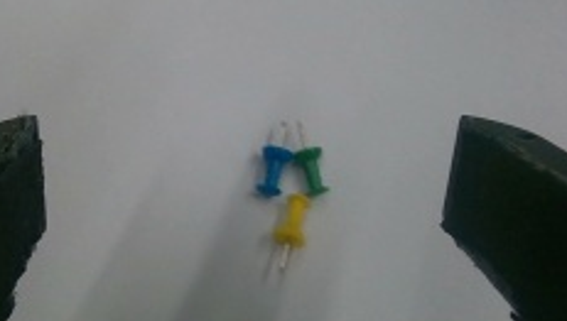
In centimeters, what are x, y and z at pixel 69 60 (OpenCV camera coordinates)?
(-6.5, -3.0, 15.2)

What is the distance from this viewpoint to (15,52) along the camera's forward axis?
0.148 metres

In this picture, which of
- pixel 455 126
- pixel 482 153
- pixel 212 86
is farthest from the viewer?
pixel 455 126

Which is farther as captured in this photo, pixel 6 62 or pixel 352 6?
pixel 352 6

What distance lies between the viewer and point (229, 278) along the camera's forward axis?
5.64 inches

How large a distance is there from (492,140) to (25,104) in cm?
11.9

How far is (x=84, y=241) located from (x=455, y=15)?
0.157 meters

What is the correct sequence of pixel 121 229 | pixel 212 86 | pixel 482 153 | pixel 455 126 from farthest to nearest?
pixel 455 126 → pixel 212 86 → pixel 121 229 → pixel 482 153

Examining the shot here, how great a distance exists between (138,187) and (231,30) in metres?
0.064

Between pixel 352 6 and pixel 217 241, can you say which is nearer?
pixel 217 241

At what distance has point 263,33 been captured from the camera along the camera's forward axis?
0.585ft

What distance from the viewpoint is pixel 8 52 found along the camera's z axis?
147 mm

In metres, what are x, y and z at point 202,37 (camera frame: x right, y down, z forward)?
(-0.027, -0.040, 0.170)

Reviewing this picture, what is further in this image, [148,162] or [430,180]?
[430,180]

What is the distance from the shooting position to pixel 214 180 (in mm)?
153

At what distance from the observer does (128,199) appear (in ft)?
0.467

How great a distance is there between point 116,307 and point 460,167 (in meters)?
0.087

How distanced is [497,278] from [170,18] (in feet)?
0.406

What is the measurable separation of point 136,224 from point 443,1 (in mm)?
145

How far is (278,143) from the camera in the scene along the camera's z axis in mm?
164

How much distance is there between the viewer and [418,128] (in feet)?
0.597

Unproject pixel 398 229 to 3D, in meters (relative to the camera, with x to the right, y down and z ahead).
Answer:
(0.033, 0.020, 0.165)

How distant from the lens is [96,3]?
0.163 meters
